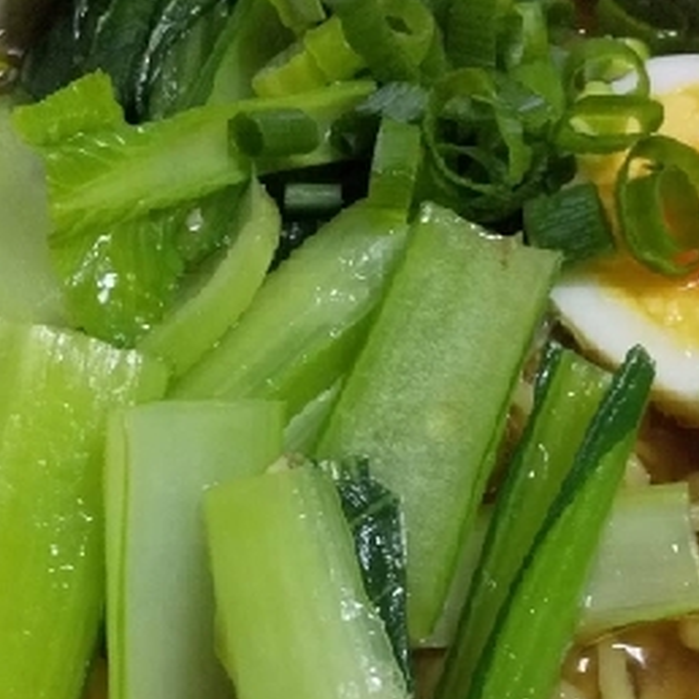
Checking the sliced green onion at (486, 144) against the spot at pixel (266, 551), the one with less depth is the spot at pixel (266, 551).
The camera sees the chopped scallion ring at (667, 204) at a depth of 254 mm.
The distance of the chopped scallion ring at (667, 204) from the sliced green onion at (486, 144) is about 22 mm.
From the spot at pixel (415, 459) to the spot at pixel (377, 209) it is 30 mm.
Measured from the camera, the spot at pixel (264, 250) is 240 mm away.
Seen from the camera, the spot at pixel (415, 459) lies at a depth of 231 mm.
